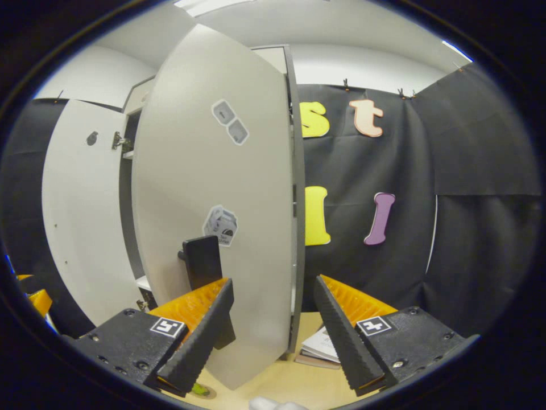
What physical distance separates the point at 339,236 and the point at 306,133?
1.706ft

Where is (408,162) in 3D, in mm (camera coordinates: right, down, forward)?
(636, -230, 659)

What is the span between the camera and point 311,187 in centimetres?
72.8

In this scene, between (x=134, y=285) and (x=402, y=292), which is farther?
(x=402, y=292)

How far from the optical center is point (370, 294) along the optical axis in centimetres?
74.0

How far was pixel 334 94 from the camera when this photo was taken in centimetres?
69.7

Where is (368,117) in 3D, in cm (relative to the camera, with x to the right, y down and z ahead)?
(45.2, -47.0, 68.0)

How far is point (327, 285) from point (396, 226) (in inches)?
30.81

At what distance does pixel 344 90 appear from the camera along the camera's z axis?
0.687 meters

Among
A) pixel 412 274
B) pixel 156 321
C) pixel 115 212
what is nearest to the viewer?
pixel 156 321

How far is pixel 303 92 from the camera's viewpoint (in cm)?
71.7

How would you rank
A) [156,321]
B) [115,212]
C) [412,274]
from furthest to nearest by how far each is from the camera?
1. [412,274]
2. [115,212]
3. [156,321]

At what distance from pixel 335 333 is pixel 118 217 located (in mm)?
514

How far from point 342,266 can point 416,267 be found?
450 mm

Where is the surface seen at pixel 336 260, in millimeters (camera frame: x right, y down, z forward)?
(283, 277, 738)

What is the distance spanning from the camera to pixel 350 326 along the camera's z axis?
6.8cm

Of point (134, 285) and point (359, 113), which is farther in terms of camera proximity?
point (359, 113)

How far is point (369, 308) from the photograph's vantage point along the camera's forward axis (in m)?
0.080

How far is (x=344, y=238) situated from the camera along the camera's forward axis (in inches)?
28.59

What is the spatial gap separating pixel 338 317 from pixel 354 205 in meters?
0.705

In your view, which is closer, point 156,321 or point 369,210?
point 156,321

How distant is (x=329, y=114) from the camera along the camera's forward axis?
0.710 metres

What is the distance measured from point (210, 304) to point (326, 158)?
745 millimetres
